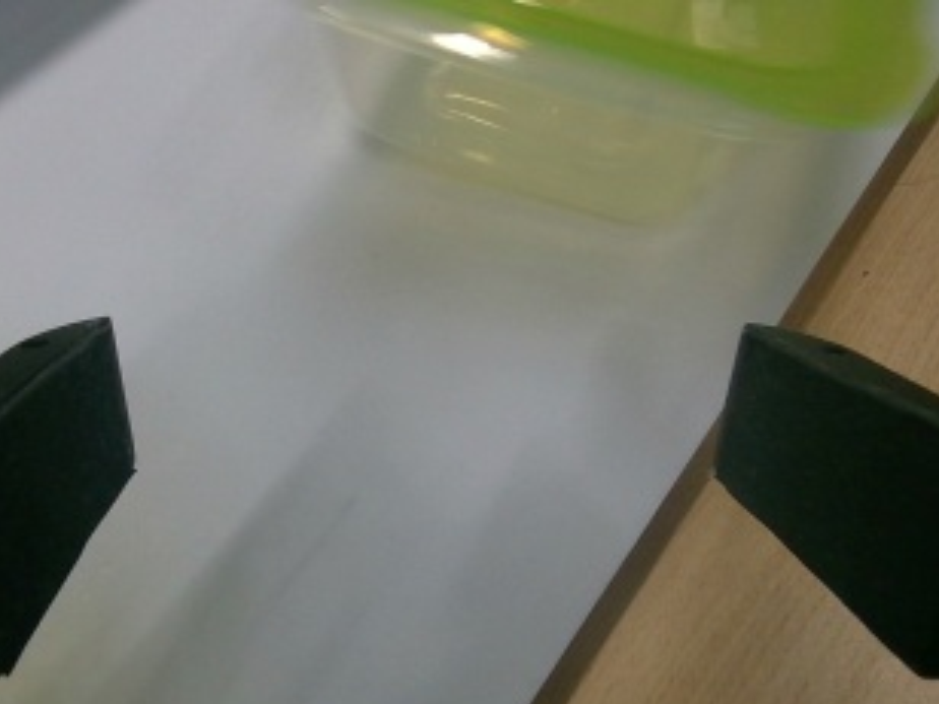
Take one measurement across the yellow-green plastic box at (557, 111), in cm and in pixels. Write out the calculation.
Real size ~ 13.1 cm
Edge pixels: (358, 111), (894, 111)
Apparent size = 894 - 358 = 536 px
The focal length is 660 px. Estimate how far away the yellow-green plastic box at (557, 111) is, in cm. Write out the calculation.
Distance = focal length * real size / apparent size = 660 * 13.1 / 536 = 16.1 cm
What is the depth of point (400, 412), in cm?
13.5
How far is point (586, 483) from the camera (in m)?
0.124
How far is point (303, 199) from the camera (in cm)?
16.4
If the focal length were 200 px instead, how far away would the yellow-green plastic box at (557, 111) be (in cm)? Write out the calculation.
Distance = focal length * real size / apparent size = 200 * 13.1 / 536 = 4.9 cm
